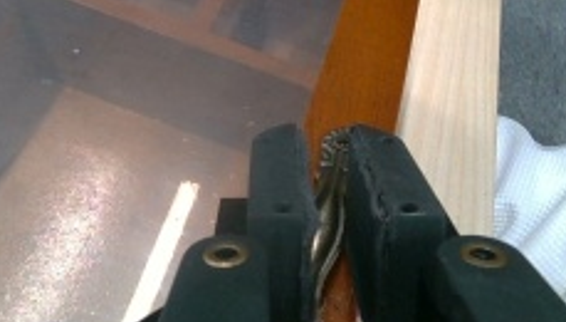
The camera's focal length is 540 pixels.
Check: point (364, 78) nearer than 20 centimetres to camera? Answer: Yes
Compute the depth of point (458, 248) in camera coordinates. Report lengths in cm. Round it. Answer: 7 centimetres
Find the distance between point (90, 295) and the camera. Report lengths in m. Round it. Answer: 0.14 metres
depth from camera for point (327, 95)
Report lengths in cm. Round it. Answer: 17 centimetres
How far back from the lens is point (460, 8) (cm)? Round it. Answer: 30 centimetres
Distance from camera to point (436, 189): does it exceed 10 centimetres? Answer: Yes
